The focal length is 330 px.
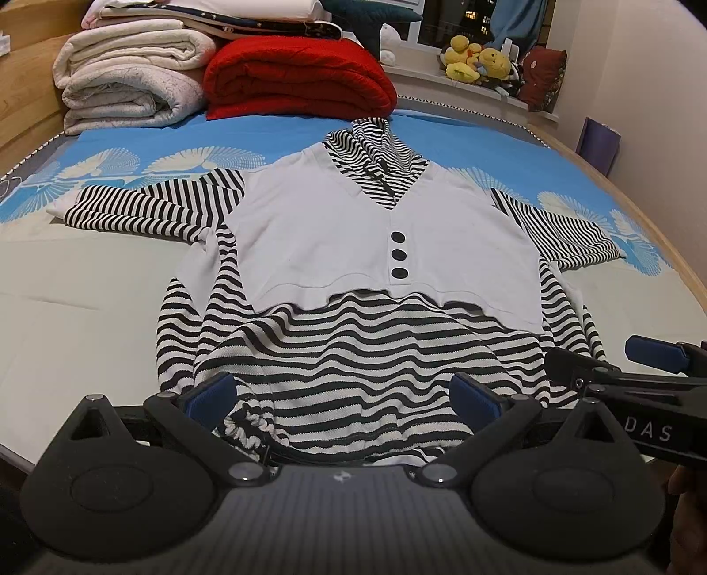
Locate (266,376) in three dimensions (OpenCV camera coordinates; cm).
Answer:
(-6.7, 6.7, 26.2)

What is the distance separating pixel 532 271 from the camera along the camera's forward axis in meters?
0.437

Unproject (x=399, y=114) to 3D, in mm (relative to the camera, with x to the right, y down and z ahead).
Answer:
(180, -622, 1003)

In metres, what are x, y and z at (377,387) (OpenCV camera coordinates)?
(0.025, 0.078, 0.271)

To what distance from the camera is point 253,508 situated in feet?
0.158

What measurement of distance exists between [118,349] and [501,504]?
1.146ft

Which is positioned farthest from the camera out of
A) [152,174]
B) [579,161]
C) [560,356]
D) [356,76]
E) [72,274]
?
[579,161]

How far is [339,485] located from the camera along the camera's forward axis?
56 millimetres

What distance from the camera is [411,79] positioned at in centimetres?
117.5

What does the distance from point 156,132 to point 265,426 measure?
2.907ft

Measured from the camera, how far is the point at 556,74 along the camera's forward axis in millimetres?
1053

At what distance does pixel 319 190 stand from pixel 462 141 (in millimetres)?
617

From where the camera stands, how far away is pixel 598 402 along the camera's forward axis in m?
0.075

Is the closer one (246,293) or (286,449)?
(286,449)

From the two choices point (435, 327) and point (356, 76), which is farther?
point (356, 76)

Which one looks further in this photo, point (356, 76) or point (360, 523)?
point (356, 76)

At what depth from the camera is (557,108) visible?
1202 millimetres

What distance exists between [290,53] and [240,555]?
95.6cm

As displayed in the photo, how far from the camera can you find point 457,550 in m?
0.038

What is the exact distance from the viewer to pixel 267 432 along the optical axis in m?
0.205

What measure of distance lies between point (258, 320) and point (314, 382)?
0.071 m

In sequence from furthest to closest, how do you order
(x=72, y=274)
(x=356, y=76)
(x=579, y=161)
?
(x=579, y=161) > (x=356, y=76) > (x=72, y=274)

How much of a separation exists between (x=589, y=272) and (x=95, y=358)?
2.431 ft
